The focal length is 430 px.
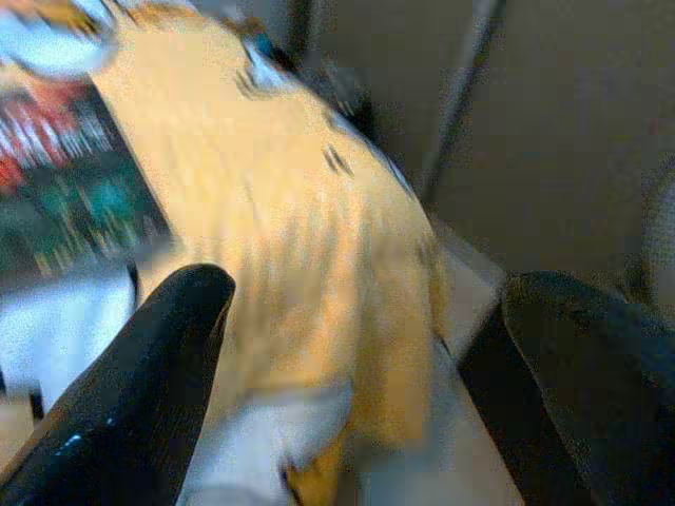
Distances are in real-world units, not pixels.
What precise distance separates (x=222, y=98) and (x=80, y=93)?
12.5 cm

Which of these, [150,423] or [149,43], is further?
[149,43]

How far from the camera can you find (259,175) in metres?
0.358

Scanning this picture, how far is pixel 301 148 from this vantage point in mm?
397

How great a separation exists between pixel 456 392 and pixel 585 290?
91.5 cm

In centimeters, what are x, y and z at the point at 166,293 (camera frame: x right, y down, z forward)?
(-3.4, 0.9, 8.3)

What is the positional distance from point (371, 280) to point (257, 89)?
24.8 centimetres

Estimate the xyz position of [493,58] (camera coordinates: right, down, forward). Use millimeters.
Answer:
(363, -445, 995)

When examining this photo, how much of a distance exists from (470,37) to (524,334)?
1075 millimetres

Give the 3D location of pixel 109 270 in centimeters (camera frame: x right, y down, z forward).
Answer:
(-14.8, 1.5, 27.3)

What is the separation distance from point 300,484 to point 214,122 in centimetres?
33.6

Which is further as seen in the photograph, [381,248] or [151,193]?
[381,248]

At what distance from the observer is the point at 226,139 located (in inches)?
14.95

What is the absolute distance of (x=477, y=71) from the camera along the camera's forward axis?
3.396 ft

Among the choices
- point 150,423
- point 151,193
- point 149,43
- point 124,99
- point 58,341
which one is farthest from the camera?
point 149,43

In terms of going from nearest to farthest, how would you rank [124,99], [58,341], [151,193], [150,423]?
[150,423] → [58,341] → [151,193] → [124,99]

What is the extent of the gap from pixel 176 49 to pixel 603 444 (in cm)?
56.1

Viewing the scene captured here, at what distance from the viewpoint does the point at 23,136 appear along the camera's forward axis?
1.042ft

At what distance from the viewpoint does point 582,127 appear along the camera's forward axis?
0.886 metres

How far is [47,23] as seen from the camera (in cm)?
46.4

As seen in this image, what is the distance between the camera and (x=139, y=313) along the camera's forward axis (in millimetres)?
77

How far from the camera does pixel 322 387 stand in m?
0.363
